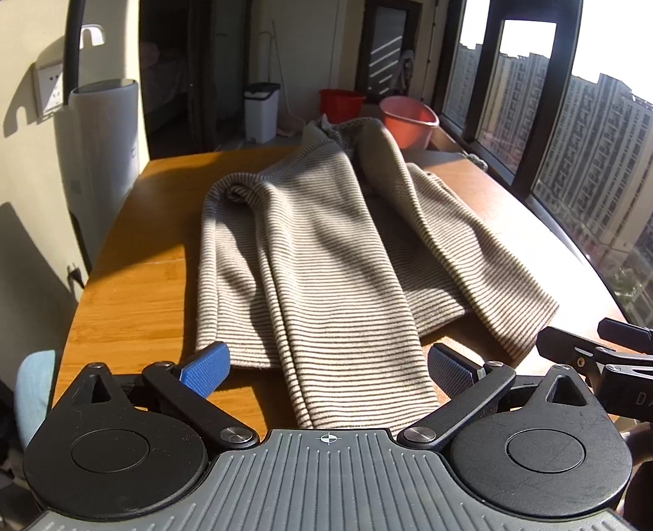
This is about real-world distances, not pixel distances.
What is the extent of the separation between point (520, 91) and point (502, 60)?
28.3 cm

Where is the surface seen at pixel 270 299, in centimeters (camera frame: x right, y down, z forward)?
(-3.8, 2.3, 21.2)

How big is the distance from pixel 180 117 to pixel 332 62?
4.079 feet

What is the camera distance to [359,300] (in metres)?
0.220

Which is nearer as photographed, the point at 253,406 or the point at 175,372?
the point at 175,372

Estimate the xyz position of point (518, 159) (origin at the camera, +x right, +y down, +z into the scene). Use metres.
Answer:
(0.960, -0.536, 1.298)

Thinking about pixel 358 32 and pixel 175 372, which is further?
pixel 358 32

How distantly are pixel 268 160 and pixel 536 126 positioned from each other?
3.938 feet

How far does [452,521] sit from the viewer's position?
3.6 cm

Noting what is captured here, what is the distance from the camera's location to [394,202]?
12.17 inches

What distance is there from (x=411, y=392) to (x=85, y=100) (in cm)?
47.3

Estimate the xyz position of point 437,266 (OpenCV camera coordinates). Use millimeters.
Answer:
(97, 1, 262)

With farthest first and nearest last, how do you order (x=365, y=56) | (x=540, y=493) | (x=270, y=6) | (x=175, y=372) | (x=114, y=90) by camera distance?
(x=365, y=56)
(x=270, y=6)
(x=114, y=90)
(x=175, y=372)
(x=540, y=493)

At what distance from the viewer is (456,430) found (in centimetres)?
6.3

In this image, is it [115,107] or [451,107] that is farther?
[451,107]

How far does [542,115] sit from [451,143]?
0.832 meters

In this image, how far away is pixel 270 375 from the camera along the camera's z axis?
0.624ft

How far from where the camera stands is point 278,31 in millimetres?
1794

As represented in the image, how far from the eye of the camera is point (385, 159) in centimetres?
32.0

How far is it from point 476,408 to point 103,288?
287 millimetres

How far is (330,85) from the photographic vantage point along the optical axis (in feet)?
6.959

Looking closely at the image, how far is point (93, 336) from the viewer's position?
0.191 metres

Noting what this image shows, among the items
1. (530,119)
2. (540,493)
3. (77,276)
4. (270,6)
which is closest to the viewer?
(540,493)
